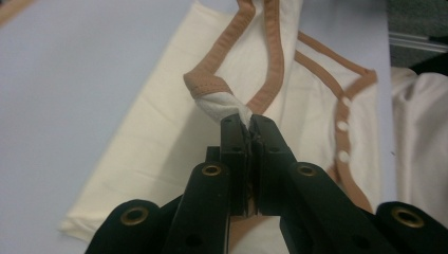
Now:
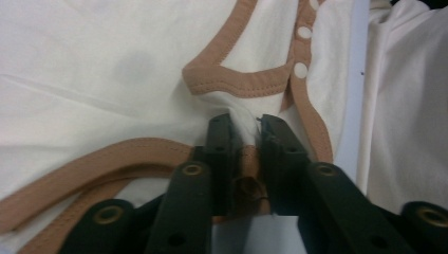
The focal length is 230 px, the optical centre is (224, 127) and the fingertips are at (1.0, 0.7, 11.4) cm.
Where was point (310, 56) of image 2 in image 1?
[349, 144]
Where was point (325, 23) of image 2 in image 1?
[357, 115]
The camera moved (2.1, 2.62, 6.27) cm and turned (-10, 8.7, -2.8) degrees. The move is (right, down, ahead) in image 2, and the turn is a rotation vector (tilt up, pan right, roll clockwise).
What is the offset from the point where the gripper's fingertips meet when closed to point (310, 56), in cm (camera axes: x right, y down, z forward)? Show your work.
In image 1: (349, 144)
Lens distortion: small
Without the rotation = (349, 144) rotated by (10, -8.7, 2.8) degrees = (307, 109)
Shift in y = 109 - 56 = 53 px
Pixels from centre = 109 - 127 = -18 px
Depth = (focal length * move down - pixels from centre * move ahead) / shift = (230 * 2.62 - (-18) * 6.27) / 53 = (602.6 - (-112.86)) / 53 = 715.46 / 53 = 13.5 cm
Right of the camera = (x - centre x) * depth / focal length = (310 - 224) * 13.5 / 230 = 5.0 cm
Down from the camera = (y - centre y) * depth / focal length = (56 - 127) * 13.5 / 230 = -4.2 cm
Offset = (right, down, depth) - fingertips = (5.0, -4.2, 13.5) - (1.0, 0.7, 11.4) = (4.0, -4.9, 2.1) cm
Between the fingers? no
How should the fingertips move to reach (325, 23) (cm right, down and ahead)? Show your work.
In image 1: (357, 115)
Lens distortion: small
Without the rotation = (357, 115) rotated by (10, -8.7, 2.8) degrees = (317, 82)
Shift in y = 82 - 23 = 59 px
Pixels from centre = 82 - 127 = -45 px
Depth = (focal length * move down - pixels from centre * move ahead) / shift = (230 * 2.62 - (-45) * 6.27) / 59 = (602.6 - (-282.15)) / 59 = 884.75 / 59 = 15.0 cm
Right of the camera = (x - centre x) * depth / focal length = (325 - 224) * 15.0 / 230 = 6.6 cm
Down from the camera = (y - centre y) * depth / focal length = (23 - 127) * 15.0 / 230 = -6.8 cm
Offset = (right, down, depth) - fingertips = (6.6, -6.8, 15.0) - (1.0, 0.7, 11.4) = (5.6, -7.5, 3.6) cm
Between the fingers? no
